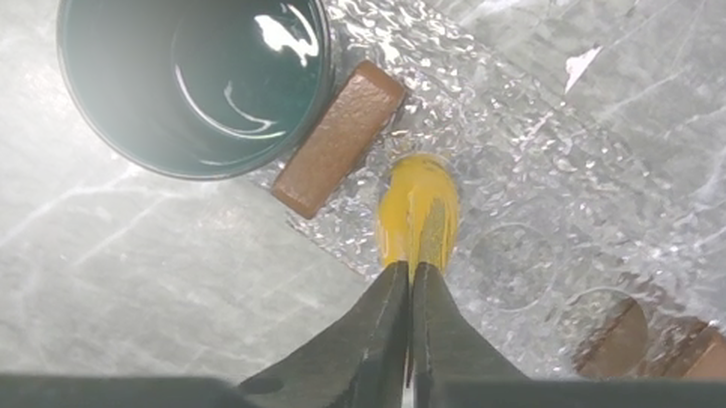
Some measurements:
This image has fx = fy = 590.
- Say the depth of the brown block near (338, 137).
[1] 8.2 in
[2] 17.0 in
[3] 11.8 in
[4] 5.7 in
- 1
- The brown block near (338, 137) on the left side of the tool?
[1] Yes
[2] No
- 1
